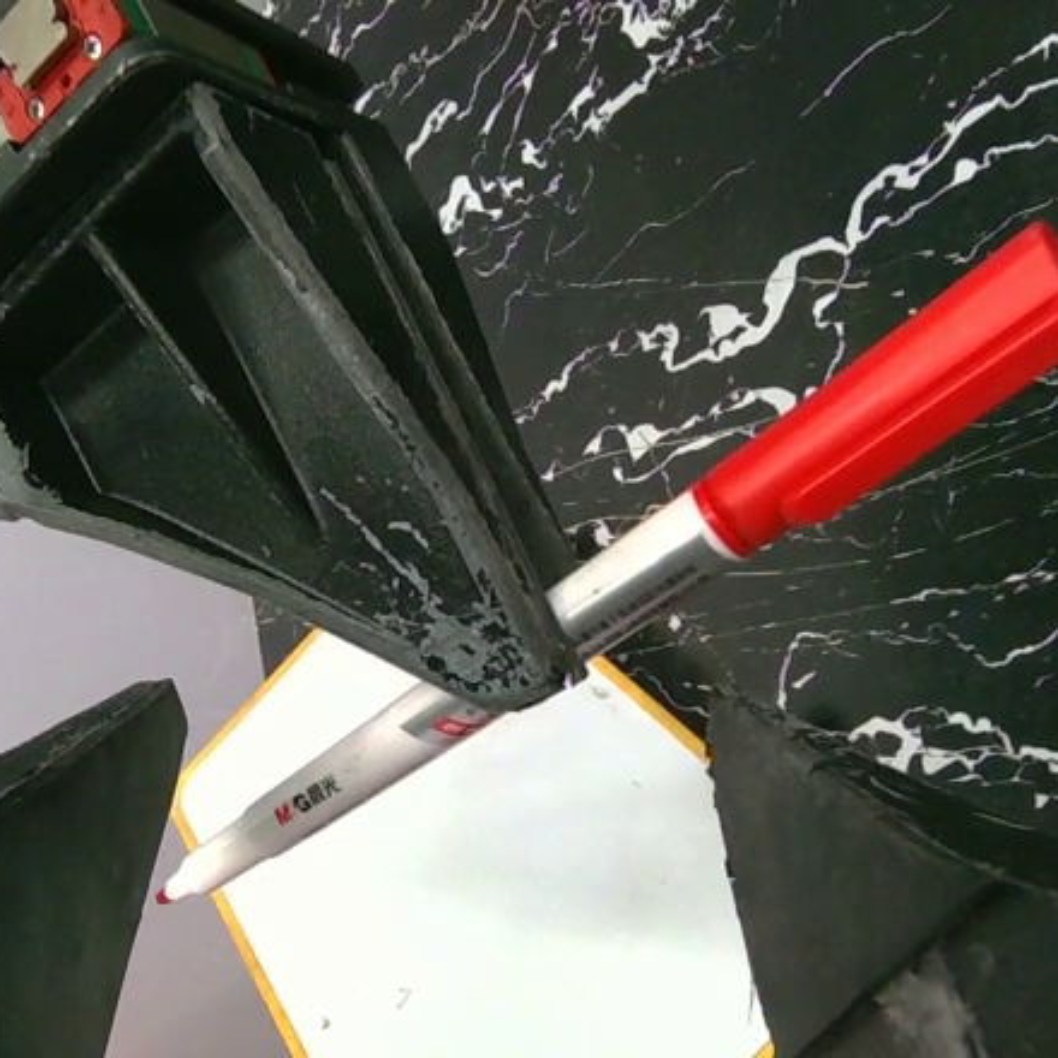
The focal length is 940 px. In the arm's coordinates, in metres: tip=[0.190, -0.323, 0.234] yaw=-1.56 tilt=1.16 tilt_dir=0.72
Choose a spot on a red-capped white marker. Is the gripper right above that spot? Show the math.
Red-capped white marker: pixel (1015, 313)
Going straight down, the gripper lands at: (438, 707)
Gap right in the picture ≈ 0.078 m
Gap up in the picture ≈ 0.052 m
Picture right, in the arm's axes = (cos(yaw), sin(yaw)) = (cos(-1.56), sin(-1.56)) = (0.011, -1.000)
Picture up, in the arm's axes = (-sin(yaw), cos(yaw)) = (1.000, 0.011)
Move = gap right × picture right + gap up × picture up = 0.078 × (0.011, -1.000) + 0.052 × (1.000, 0.011) = (0.053, -0.077) m
Target = tip + move = (0.190, -0.323) + (0.053, -0.077) = (0.243, -0.400) m
Length of the move = √(0.053² + (-0.077)²) = 0.093 m
Lined up (within 0.02 m)? 0.093 ≥ 0.02, so no
